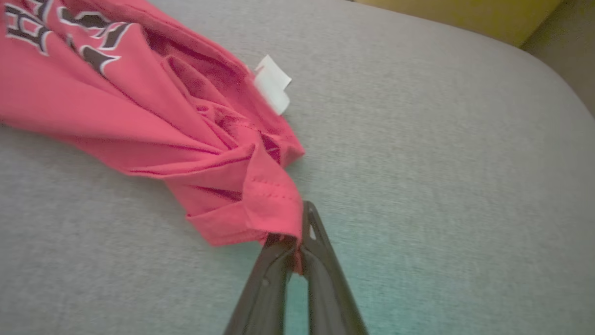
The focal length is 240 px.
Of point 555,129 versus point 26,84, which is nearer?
point 26,84

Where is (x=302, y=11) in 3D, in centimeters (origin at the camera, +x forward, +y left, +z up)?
(26.7, -0.5, 16.4)

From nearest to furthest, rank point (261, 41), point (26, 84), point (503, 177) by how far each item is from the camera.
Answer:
1. point (26, 84)
2. point (503, 177)
3. point (261, 41)

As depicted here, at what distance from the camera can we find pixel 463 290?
134mm

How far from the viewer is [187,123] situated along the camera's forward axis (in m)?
0.13

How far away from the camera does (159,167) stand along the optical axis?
122mm

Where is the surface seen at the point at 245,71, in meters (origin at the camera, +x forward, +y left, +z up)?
(0.167, 0.035, 0.064)

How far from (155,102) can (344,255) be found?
0.14 meters

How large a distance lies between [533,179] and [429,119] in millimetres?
94

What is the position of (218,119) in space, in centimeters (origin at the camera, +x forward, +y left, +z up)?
(14.3, 4.6, 2.8)

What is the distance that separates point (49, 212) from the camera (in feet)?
0.41

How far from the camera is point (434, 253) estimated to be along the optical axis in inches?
5.62

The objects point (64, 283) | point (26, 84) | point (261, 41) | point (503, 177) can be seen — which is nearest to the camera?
point (64, 283)

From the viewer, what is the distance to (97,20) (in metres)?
0.17

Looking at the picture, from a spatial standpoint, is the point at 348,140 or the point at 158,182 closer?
the point at 158,182

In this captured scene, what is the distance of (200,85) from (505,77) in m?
0.31

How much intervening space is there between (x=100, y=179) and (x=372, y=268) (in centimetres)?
16.6

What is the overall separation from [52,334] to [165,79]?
5.54 inches

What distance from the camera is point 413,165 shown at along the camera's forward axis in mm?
173

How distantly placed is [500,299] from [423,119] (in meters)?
0.14

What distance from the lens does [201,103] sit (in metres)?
0.14

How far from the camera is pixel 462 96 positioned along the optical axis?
0.23 metres

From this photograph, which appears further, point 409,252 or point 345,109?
point 345,109
